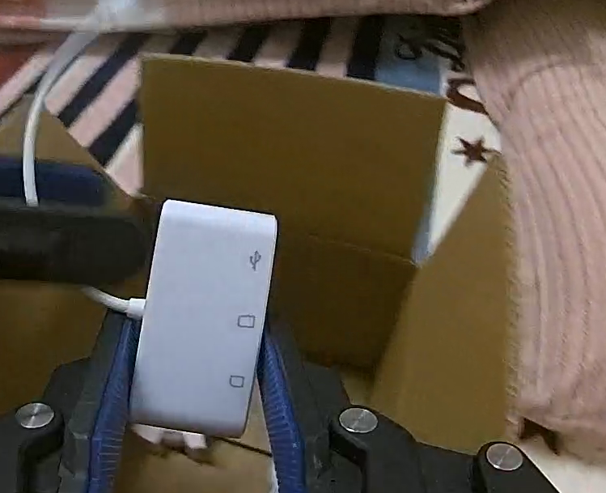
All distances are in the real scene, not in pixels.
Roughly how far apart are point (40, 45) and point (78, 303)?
1.582ft

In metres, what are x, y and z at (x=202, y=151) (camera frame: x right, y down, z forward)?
(-0.044, -0.042, 0.213)

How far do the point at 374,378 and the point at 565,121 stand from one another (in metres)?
0.245

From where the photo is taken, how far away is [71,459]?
0.226 ft

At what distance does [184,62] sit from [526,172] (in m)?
0.275

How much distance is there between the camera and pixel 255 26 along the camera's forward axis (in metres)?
0.548

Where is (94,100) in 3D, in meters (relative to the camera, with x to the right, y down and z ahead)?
(-0.206, -0.146, 0.454)

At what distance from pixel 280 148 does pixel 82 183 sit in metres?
0.085

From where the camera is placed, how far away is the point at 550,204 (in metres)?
0.313

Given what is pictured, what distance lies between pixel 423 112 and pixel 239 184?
8.6 centimetres

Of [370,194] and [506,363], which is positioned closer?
[506,363]

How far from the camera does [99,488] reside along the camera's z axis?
0.067 meters

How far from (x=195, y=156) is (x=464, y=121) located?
30.6 cm

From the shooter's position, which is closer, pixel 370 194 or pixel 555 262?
pixel 370 194

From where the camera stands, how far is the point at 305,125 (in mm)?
196

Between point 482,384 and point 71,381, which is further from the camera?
point 482,384

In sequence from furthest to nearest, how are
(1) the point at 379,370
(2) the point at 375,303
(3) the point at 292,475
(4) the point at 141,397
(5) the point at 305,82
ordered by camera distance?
1. (1) the point at 379,370
2. (2) the point at 375,303
3. (5) the point at 305,82
4. (4) the point at 141,397
5. (3) the point at 292,475

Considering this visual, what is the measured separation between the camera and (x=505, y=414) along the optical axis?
0.103m

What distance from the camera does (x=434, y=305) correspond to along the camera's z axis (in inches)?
6.88

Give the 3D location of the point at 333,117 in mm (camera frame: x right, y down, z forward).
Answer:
(13, -50, 192)

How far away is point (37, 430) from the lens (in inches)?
2.76

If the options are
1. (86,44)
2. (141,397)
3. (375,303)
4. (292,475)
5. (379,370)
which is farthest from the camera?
(86,44)

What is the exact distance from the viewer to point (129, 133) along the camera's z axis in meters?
0.421
